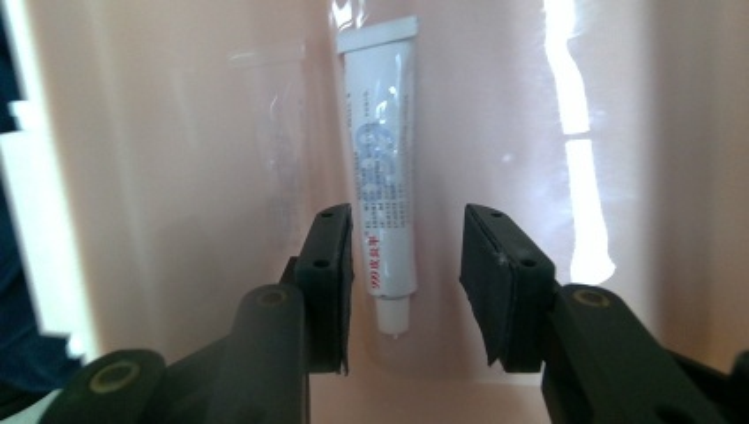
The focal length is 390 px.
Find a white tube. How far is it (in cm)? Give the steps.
Pixel: (384, 177)
Edges: (375, 302), (377, 25)
Size in the image = sqrt((377 - 375)^2 + (302 - 25)^2) = 277 px
True size ≈ 11.5 cm
Depth = focal length * true size / size in the image = 390 * 11.5 / 277 = 16.2 cm
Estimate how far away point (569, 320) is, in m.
0.064
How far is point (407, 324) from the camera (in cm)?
16.9
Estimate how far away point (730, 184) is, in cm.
14.2
